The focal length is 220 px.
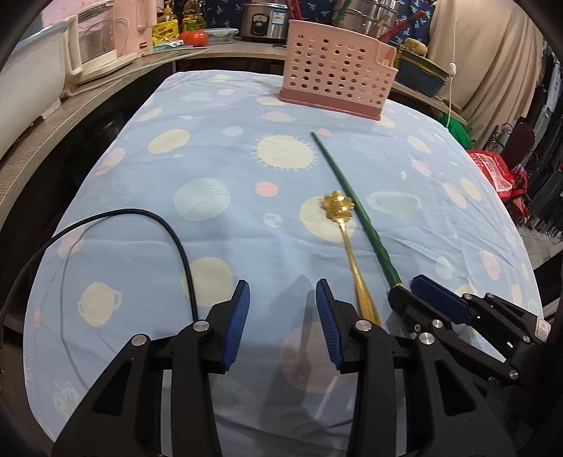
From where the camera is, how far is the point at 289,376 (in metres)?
0.102

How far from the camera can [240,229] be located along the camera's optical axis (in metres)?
0.157

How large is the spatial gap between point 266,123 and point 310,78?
12.1 centimetres

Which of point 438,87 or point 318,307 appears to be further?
point 438,87

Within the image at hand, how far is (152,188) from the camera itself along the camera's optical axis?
0.559ft

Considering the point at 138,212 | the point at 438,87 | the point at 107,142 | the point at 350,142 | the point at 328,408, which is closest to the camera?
the point at 328,408

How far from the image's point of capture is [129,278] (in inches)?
4.77

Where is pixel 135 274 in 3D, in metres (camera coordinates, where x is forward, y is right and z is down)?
(0.123, -0.102, 0.032)

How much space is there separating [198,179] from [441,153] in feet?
1.326

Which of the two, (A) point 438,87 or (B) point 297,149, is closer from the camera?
(B) point 297,149

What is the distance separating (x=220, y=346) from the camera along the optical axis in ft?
0.228

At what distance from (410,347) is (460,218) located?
0.748ft

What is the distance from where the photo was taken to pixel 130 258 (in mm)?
129

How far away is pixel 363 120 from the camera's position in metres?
0.309

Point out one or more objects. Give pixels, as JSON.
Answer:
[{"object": "rice cooker", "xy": [264, 21]}]

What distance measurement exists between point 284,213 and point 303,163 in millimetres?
71

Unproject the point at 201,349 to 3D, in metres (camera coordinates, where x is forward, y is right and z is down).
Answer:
(0.066, -0.029, 0.044)

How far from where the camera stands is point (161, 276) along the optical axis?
0.416 feet
